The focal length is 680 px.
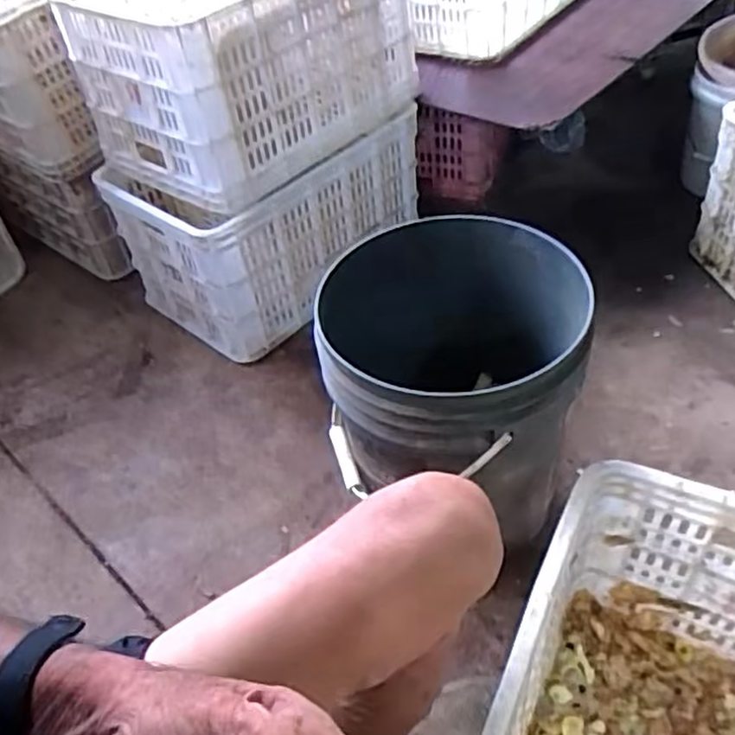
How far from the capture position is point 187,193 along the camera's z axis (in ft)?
3.686

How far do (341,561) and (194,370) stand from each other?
2.934 feet

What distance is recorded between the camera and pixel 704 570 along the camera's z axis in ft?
2.343

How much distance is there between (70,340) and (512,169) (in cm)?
112.0

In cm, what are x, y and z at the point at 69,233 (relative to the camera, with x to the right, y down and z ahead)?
(-65.4, -29.3, 150.3)

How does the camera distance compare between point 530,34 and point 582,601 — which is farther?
point 530,34

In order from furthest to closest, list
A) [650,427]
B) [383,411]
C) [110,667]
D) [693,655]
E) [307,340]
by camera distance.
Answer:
[307,340] > [650,427] > [693,655] > [383,411] > [110,667]

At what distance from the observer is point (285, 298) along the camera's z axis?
126.8cm

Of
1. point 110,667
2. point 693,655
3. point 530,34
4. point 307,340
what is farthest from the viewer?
point 530,34

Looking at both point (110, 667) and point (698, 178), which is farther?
point (698, 178)

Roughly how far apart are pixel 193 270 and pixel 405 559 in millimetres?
846

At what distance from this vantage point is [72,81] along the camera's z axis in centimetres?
123.8

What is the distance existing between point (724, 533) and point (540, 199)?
107.9 centimetres

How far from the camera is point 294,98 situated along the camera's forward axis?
1104 mm

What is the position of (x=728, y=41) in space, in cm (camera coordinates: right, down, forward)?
(75.8, -68.6, 143.7)

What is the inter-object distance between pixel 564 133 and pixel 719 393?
0.794 metres

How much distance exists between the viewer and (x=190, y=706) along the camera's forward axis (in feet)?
0.963

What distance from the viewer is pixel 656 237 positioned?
54.94 inches

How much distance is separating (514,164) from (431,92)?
45.7cm

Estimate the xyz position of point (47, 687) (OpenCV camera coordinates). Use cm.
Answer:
(-15.8, 15.9, 33.9)

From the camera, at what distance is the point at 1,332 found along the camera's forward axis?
144.2 cm

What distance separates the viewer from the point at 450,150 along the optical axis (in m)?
1.504
